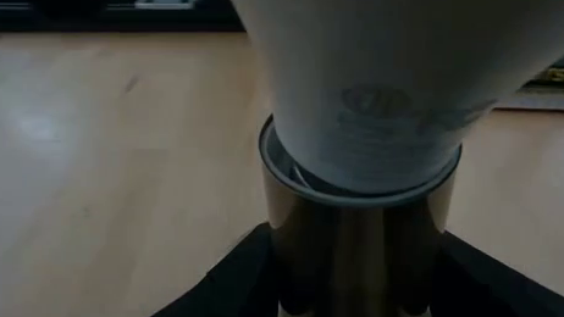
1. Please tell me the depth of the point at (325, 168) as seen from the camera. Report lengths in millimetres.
I'd say 68 mm.
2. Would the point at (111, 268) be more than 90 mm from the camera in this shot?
yes
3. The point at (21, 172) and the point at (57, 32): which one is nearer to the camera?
The point at (21, 172) sits closer.
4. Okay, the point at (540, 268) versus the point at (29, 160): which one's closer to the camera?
The point at (540, 268) is the nearer one.
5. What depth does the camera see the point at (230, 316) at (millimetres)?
It's roughly 60 mm from the lens.
